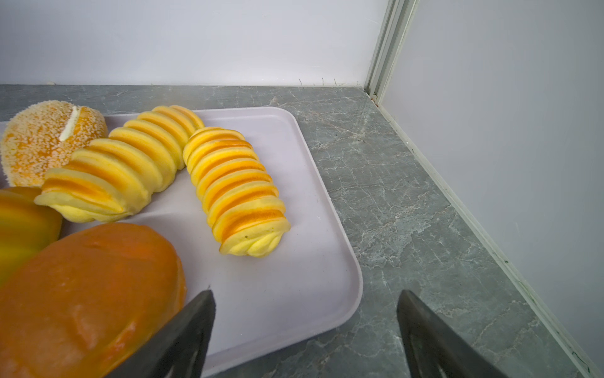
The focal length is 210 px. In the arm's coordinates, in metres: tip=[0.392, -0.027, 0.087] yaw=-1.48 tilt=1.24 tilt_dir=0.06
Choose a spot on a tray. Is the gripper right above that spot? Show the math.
Tray: at (288, 295)
Where the gripper would land: (295, 337)
Gap right in the picture ~ -0.006 m
Gap up in the picture ~ 0.027 m
Picture right, in the arm's axes = (cos(yaw), sin(yaw)) = (cos(-1.48), sin(-1.48)) = (0.091, -0.996)
Picture up, in the arm's axes = (-sin(yaw), cos(yaw)) = (0.996, 0.091)
Move = gap right * picture right + gap up * picture up = -0.006 * (0.091, -0.996) + 0.027 * (0.996, 0.091) = (0.026, 0.008) m
Goal = tip + move = (0.392, -0.027) + (0.026, 0.008) = (0.418, -0.019) m
Length of the move = sqrt(0.026**2 + 0.008**2) = 0.027 m
Lined up (within 0.02 m)? 0.027 >= 0.02, so no
